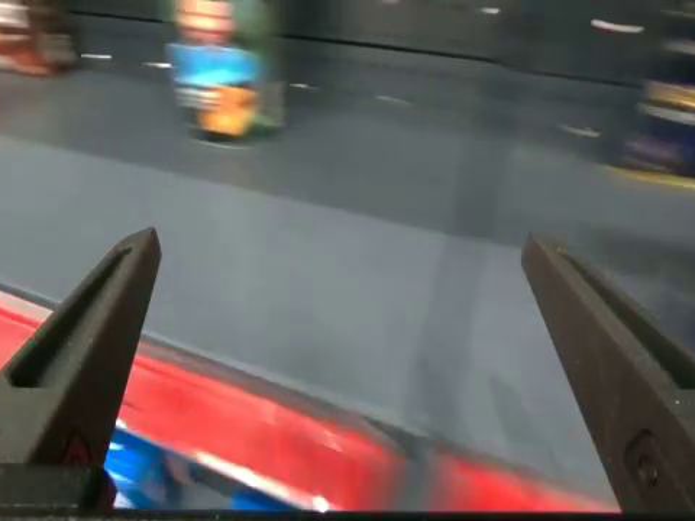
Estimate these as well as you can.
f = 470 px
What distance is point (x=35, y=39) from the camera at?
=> Approximately 426 millimeters
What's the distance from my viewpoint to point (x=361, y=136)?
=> Approximately 375 millimeters
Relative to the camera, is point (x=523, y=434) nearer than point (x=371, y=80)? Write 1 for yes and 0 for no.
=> 1
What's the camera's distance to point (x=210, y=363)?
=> Approximately 222 millimeters
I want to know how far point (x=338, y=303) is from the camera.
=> Approximately 249 millimeters
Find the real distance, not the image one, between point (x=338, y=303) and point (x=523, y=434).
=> Approximately 104 millimeters
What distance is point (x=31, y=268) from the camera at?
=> Approximately 246 millimeters
